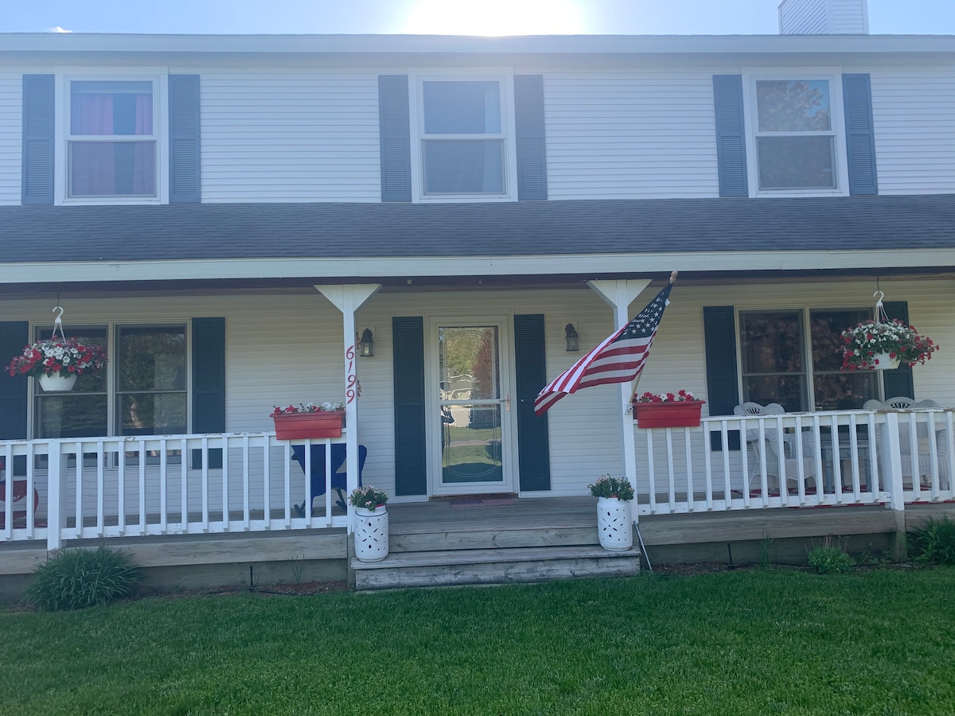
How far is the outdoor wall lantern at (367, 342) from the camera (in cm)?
678.9
